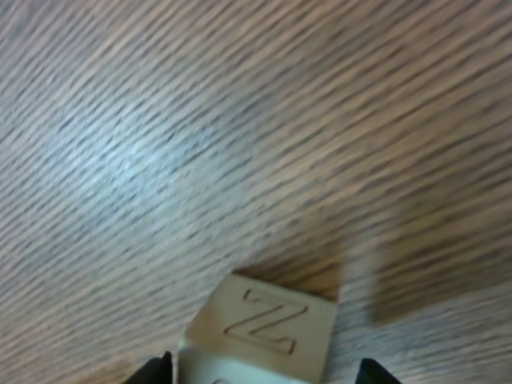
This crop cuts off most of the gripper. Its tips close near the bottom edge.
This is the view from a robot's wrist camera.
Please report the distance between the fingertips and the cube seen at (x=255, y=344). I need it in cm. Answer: 1.0
